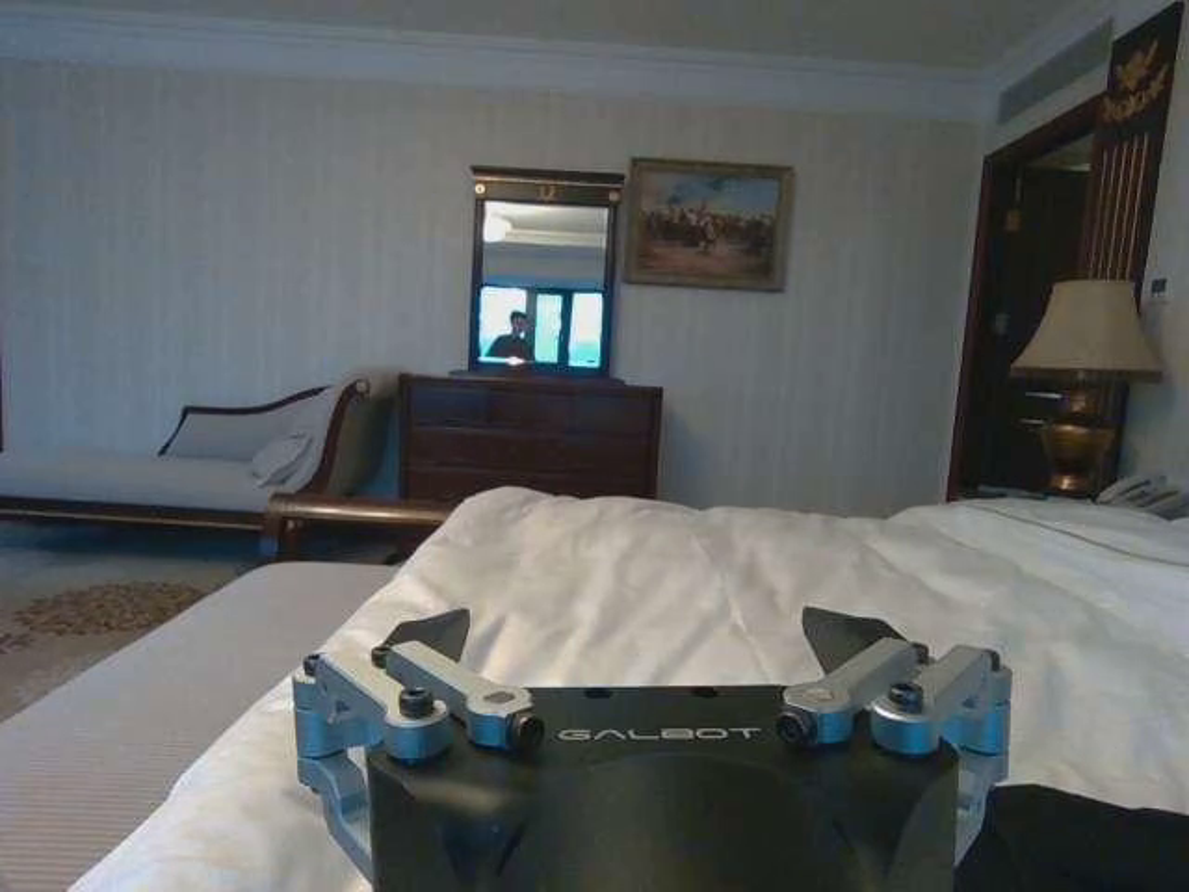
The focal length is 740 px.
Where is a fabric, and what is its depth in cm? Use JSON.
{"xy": [601, 590], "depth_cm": 101.0}
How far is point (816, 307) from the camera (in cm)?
369.1
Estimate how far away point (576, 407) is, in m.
3.213
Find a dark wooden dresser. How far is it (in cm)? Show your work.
Position in the image: (550, 435)
Edges: (399, 438), (657, 442)
Span in the image = √((657 − 399)² + (442 − 438)²) = 258 px
Actual span ≈ 113.2 cm
Distance = focal length × actual span / span in the image = 740 × 113.2 / 258 = 324.7 cm
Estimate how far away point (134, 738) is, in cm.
89.8
